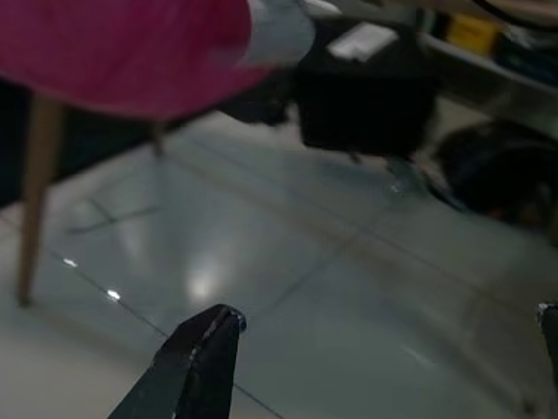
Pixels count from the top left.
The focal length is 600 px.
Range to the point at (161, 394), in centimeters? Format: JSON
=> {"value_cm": 8.0}
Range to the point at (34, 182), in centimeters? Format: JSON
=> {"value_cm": 89.6}
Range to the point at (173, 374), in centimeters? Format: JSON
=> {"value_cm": 8.4}
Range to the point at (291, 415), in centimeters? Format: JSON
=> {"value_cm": 92.7}
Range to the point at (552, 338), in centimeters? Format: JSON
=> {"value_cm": 10.4}
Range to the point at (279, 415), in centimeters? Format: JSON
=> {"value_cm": 92.4}
